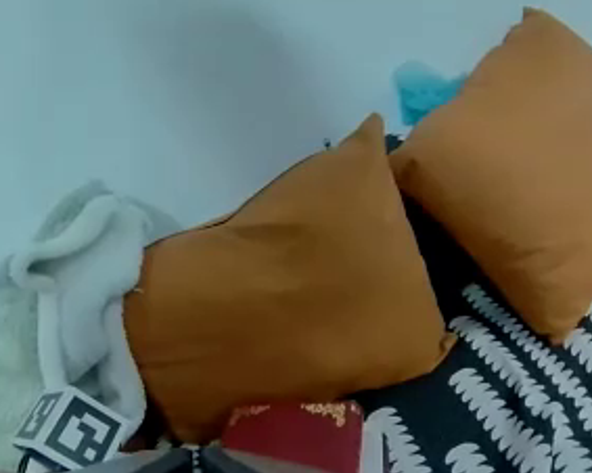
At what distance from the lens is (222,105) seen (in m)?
0.55

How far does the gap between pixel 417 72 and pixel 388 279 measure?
43.7cm

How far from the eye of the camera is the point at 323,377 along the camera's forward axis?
1.430 feet

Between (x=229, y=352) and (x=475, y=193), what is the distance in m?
0.43

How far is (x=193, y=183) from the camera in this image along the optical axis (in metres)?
0.58

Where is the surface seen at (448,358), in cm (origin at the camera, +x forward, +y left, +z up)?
(50.2, -25.8, -18.7)

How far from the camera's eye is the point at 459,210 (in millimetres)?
501

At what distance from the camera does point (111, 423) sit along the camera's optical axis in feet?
0.72

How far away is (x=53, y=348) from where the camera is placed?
1.084 ft

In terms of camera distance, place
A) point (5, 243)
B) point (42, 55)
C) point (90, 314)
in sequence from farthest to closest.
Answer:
point (5, 243), point (42, 55), point (90, 314)

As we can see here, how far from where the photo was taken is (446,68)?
0.64 m

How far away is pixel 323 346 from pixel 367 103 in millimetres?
456

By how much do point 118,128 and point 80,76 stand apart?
119 mm

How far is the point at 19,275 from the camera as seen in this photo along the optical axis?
1.006 ft

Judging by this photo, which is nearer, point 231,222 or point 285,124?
point 231,222

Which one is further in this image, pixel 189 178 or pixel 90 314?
pixel 189 178

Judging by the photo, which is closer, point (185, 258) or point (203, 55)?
point (185, 258)

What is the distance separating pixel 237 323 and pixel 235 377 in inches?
3.43

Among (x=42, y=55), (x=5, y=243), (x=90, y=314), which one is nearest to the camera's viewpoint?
(x=90, y=314)

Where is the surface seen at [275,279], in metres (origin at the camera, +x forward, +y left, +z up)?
(0.411, 0.026, -0.055)

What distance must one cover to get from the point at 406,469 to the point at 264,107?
609 millimetres

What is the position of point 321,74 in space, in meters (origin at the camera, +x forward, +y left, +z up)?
(0.580, -0.056, 0.295)

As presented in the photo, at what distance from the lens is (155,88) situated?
0.50 m
